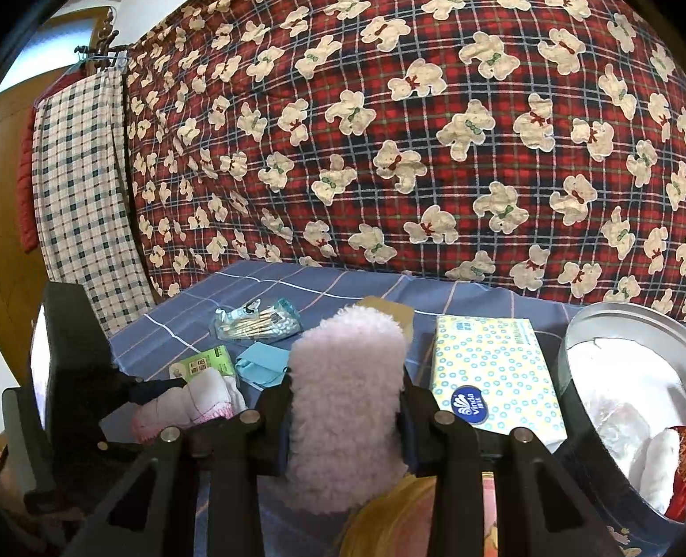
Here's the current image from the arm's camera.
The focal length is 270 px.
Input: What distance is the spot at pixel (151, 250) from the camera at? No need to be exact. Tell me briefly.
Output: Estimated at 73 cm.
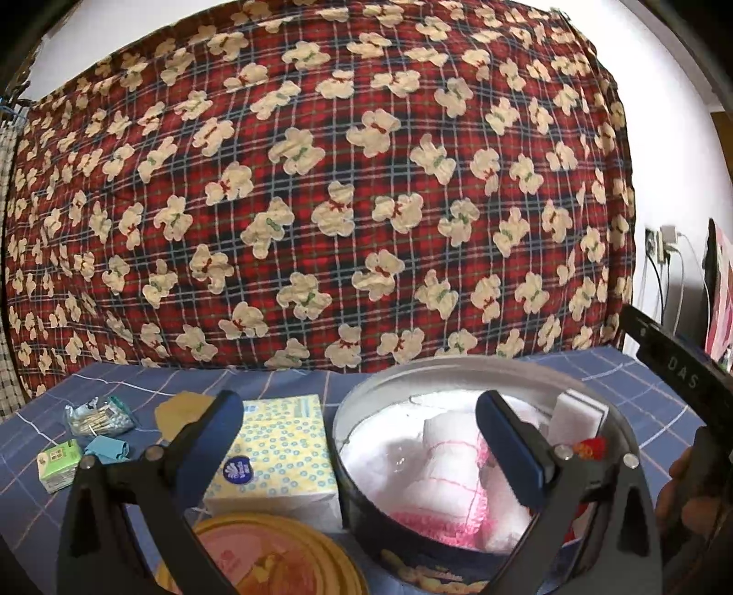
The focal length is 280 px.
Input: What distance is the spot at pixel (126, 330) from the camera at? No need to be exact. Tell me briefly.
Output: Estimated at 39 cm.
